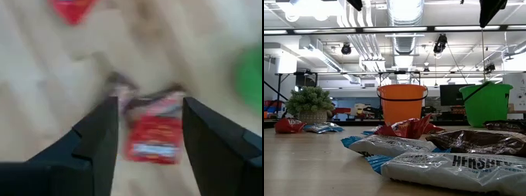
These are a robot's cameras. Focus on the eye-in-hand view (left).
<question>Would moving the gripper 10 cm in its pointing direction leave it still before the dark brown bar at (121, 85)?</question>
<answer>yep</answer>
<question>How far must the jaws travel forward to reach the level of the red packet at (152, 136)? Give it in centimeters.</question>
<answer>~19.8 cm</answer>
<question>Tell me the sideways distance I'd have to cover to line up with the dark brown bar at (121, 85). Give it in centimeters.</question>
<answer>left by 2.5 cm</answer>
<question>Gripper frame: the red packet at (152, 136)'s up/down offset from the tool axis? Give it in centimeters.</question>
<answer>down by 15.4 cm</answer>
